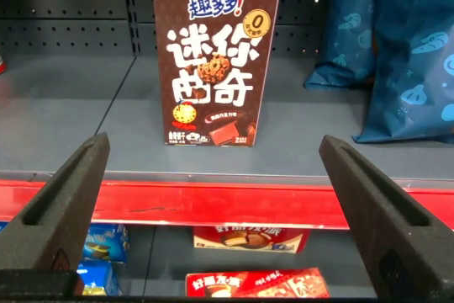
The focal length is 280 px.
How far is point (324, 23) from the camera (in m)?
0.460
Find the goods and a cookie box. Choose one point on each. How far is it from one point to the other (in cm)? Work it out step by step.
Goods: pixel (236, 240), depth: about 61.8 cm
Cookie box: pixel (211, 75), depth: about 24.7 cm
Gap across the image: about 28.0 cm
Depth gap = 61.8 - 24.7 = 37.1 cm
Distance = sqrt(gap across the image^2 + depth gap^2) = sqrt(28.0^2 + 37.1^2) = 46.5 cm
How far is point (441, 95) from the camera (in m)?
0.247
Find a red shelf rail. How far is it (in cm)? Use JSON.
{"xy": [207, 206], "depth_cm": 25.4}
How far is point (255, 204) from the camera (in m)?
0.252
